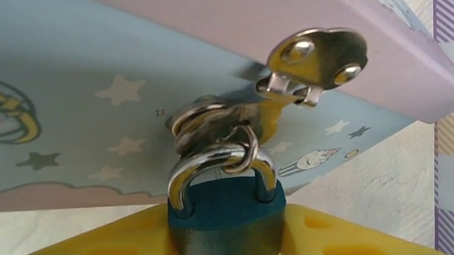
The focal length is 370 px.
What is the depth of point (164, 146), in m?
0.08
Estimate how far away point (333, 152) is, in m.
0.12
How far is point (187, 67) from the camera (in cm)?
6.3
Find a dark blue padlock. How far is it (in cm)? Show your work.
Location: (226, 221)
Opposite edges: (169, 208), (283, 208)
Size in pixels = 283 - 169 = 114 px
True size ≈ 2.4 cm
Depth = focal length * true size / size in pixels = 370 * 2.4 / 114 = 7.8 cm
